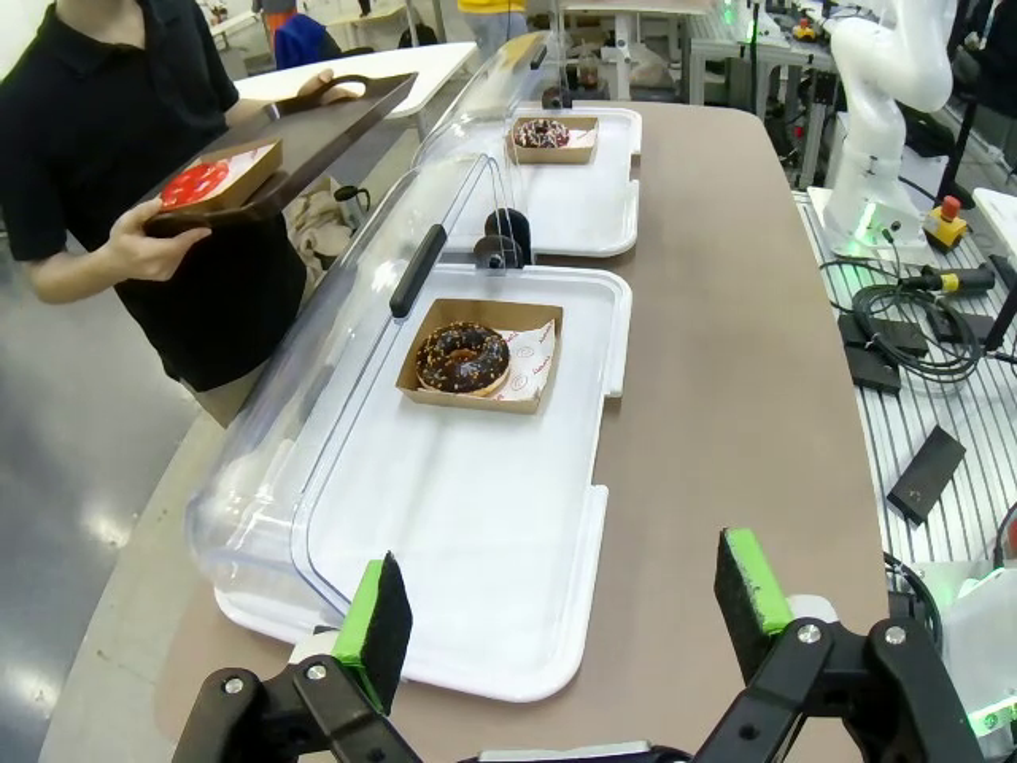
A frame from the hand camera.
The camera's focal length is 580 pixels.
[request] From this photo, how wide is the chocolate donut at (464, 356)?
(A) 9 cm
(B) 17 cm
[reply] (A) 9 cm
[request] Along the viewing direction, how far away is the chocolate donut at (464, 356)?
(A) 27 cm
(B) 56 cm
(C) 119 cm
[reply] (B) 56 cm
